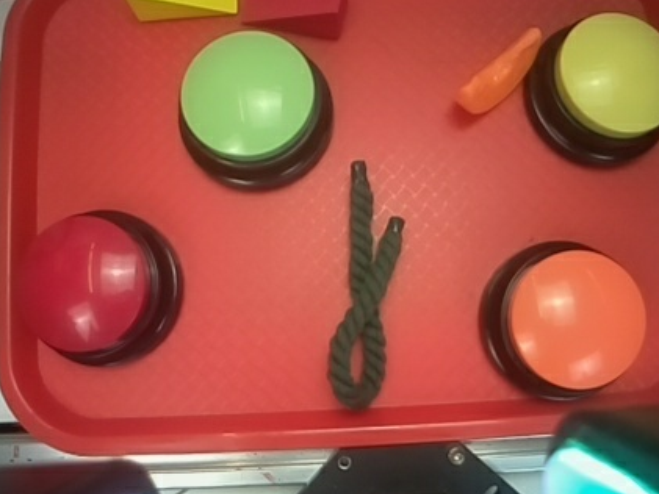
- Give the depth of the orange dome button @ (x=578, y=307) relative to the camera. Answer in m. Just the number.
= 0.260
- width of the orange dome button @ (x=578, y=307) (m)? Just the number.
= 0.071
